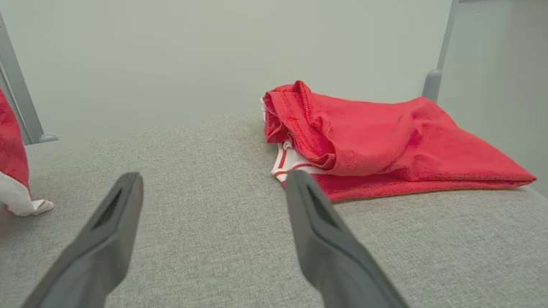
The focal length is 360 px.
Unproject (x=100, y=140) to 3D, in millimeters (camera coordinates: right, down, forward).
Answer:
(-206, -17, 402)

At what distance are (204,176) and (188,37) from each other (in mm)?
469

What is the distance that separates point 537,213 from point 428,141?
0.097 meters

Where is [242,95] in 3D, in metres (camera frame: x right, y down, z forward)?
(-0.070, -0.133, 0.819)

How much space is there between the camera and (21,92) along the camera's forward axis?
636mm

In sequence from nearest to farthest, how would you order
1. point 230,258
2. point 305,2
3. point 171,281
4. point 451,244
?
point 171,281 < point 230,258 < point 451,244 < point 305,2

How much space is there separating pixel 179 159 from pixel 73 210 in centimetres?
11.4

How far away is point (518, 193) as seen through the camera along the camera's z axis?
343 mm

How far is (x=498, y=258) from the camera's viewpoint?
0.887 ft

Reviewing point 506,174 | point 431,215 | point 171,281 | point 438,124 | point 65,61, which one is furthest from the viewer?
point 65,61

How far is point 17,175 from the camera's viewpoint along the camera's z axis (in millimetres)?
228

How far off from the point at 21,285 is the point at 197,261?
0.122 m

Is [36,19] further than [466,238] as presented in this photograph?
Yes

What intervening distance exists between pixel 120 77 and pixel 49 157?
0.377m

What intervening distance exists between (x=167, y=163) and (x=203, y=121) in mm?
119

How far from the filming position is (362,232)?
283mm

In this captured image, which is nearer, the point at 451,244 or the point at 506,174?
the point at 451,244

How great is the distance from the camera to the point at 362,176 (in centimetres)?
32.3

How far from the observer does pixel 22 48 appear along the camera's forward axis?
0.602 m

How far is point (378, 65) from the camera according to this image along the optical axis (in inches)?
35.84

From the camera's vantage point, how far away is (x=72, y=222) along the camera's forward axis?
0.269m

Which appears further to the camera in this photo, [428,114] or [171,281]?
[428,114]

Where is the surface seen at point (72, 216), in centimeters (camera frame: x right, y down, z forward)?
(-16.6, 5.3, 27.4)
